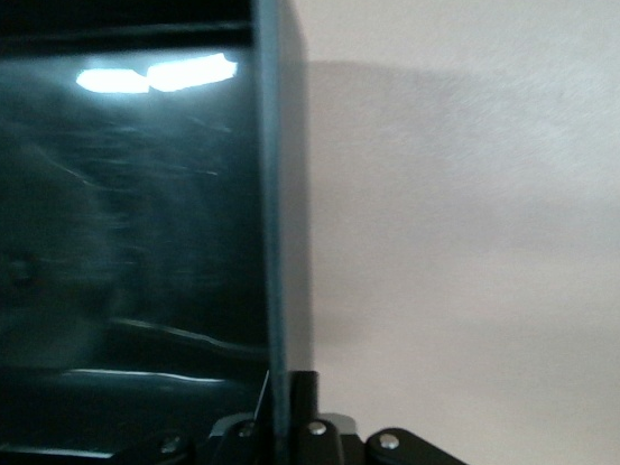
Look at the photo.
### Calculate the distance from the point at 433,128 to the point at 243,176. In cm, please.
10.4 centimeters

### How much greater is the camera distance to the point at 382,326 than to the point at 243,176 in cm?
5.1 centimeters

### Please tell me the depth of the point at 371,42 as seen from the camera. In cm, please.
22.1 centimeters

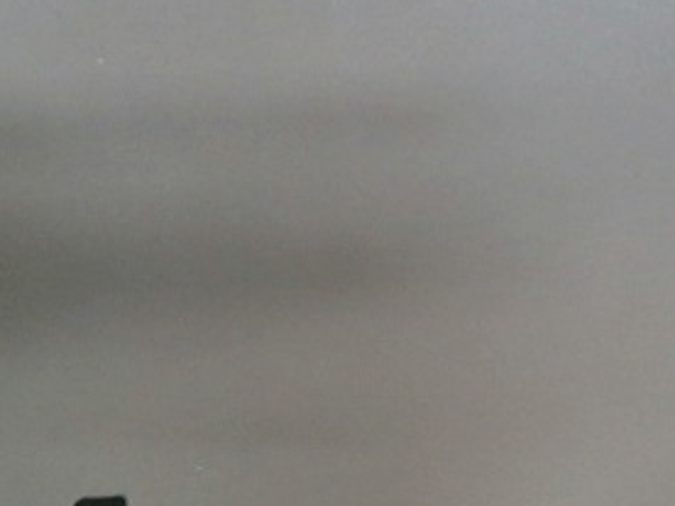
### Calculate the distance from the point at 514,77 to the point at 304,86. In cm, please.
13.4 centimeters

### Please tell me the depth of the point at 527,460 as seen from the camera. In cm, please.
65.6 centimeters

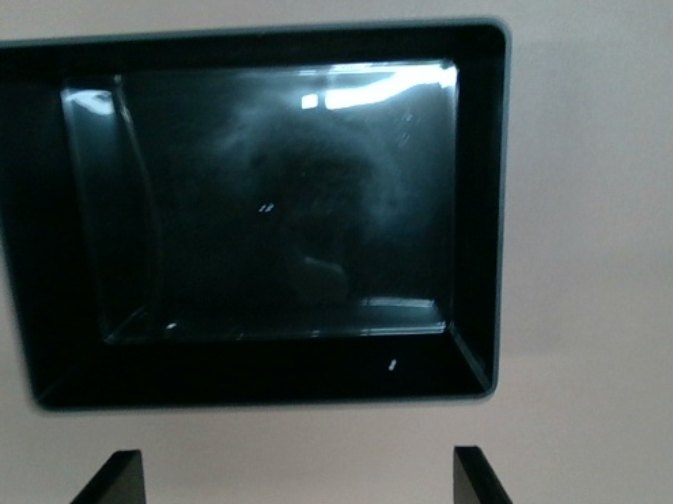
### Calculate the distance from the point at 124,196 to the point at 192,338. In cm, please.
13.2 centimeters

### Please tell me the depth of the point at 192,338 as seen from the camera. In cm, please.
45.3 centimeters

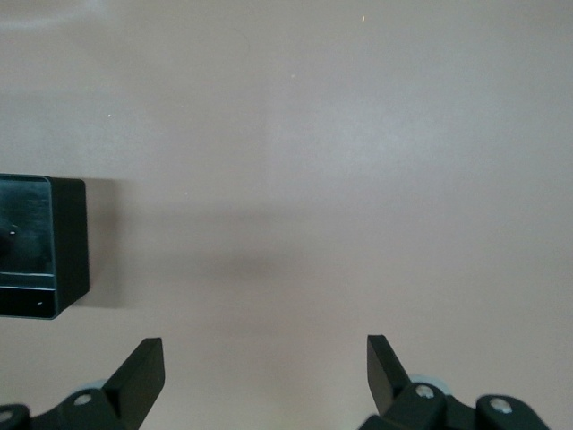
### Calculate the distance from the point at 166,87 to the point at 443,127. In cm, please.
48.3 centimeters

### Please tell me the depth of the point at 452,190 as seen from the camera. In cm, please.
59.7 centimeters

